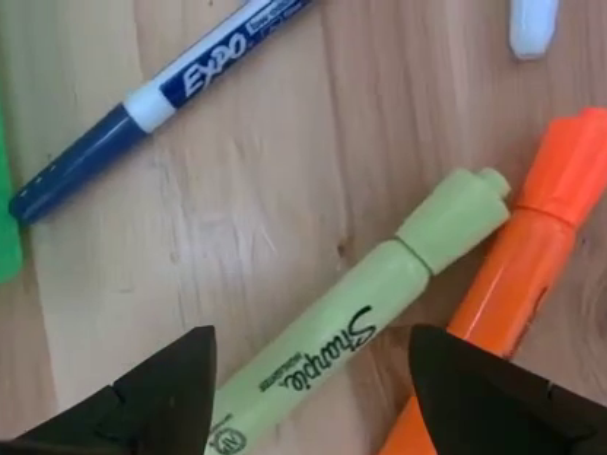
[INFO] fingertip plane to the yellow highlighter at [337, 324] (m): 0.012
